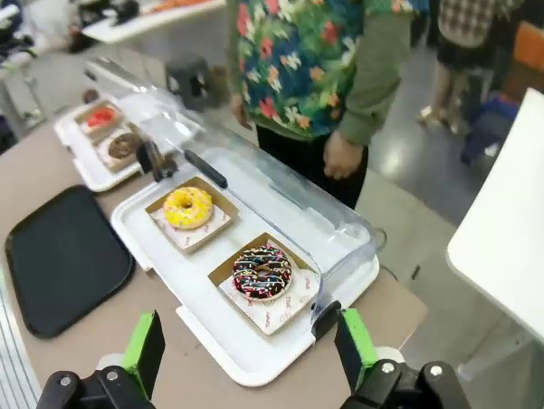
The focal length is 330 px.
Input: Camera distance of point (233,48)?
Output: 82 cm from the camera.
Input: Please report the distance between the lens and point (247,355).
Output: Somewhere near 44 cm.
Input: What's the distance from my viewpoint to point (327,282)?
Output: Estimated at 38 cm.
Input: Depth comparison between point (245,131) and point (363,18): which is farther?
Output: Point (245,131).
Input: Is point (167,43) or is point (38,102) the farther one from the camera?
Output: Point (167,43) is further.
